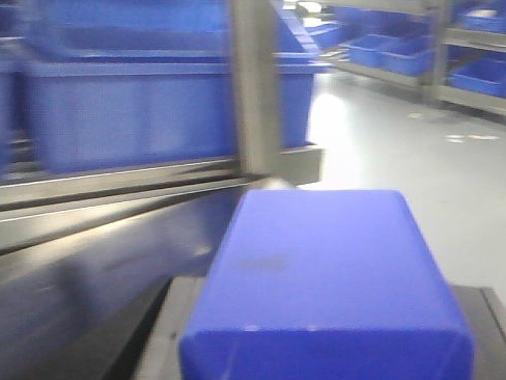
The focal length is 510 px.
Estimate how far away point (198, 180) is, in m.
0.791
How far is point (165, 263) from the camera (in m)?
0.599
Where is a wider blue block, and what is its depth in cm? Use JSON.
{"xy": [322, 292], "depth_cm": 8.3}
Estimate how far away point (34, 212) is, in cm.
66.6
